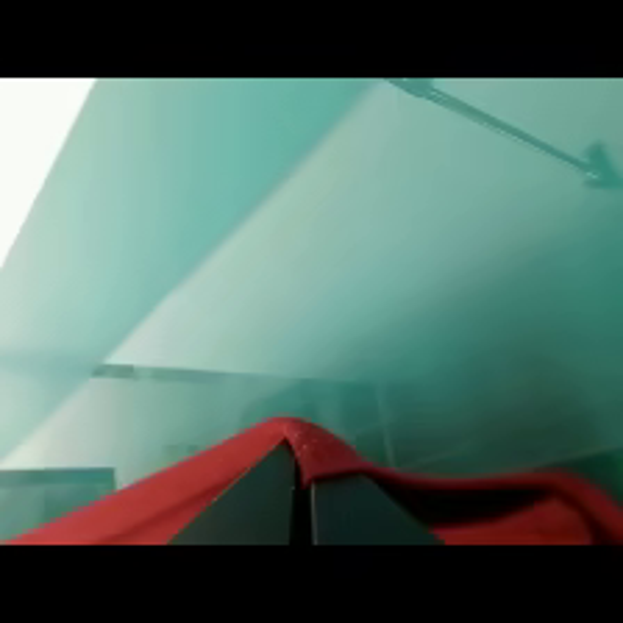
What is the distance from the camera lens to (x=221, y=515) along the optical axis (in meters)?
0.138

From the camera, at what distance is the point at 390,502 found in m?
0.144

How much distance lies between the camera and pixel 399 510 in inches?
5.51

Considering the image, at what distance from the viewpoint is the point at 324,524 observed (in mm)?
134

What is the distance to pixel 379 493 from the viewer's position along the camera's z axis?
148 mm

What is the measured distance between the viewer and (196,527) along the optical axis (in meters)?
0.133
